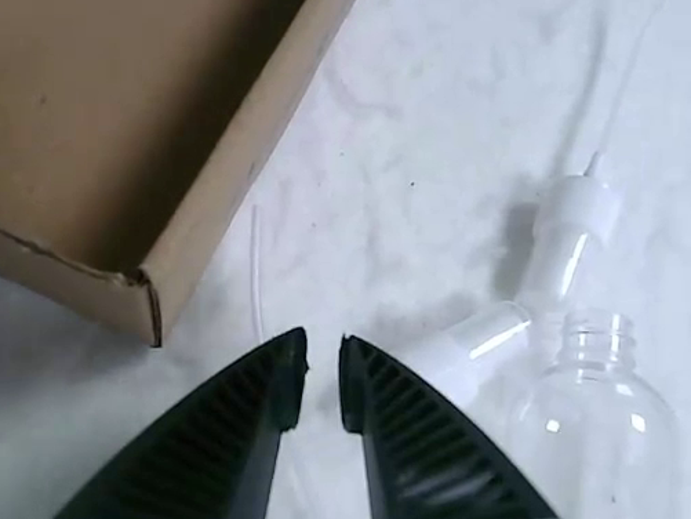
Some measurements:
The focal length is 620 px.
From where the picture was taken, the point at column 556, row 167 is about 23.3cm away.
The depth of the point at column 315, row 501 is 16.4cm.
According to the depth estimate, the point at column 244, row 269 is 18.7cm from the camera.
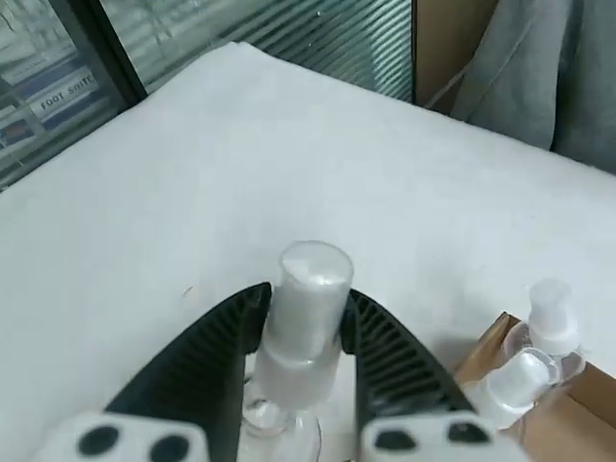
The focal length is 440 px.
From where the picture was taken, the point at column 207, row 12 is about 70.2cm away.
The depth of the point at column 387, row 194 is 44.4cm.
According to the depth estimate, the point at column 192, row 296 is 40.5cm from the camera.
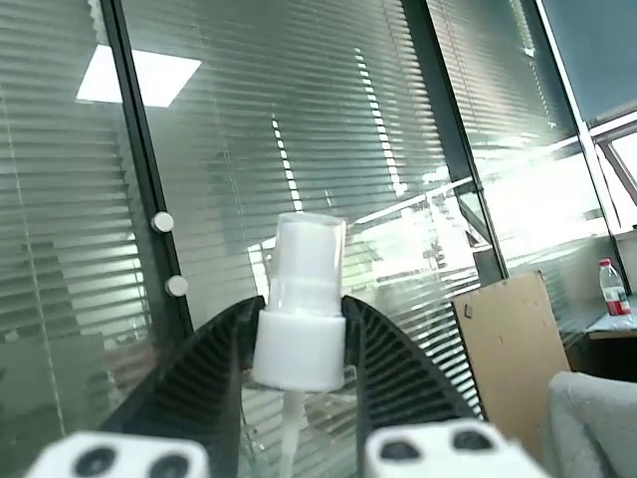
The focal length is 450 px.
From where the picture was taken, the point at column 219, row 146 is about 75.3cm away.
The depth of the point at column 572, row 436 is 50.9cm.
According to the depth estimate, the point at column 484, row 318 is 92.4cm from the camera.
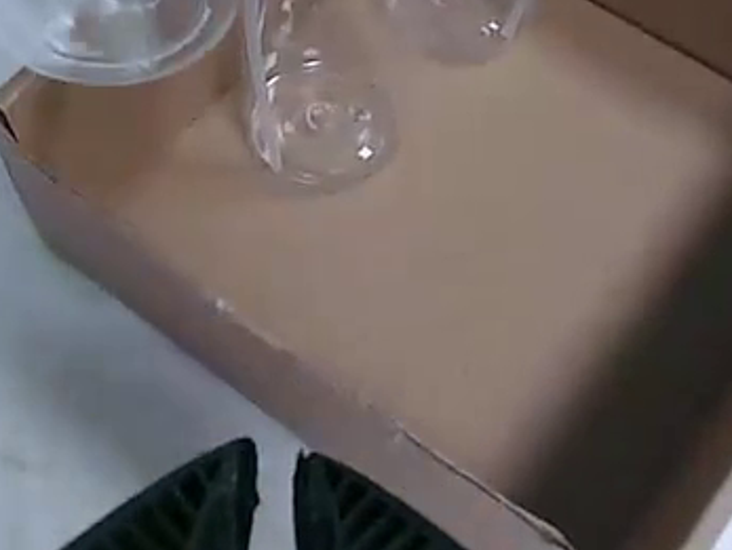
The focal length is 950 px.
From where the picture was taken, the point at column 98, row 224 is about 20.2cm away.
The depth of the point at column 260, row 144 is 27.4cm.
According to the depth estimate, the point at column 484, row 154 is 27.9cm from the camera.
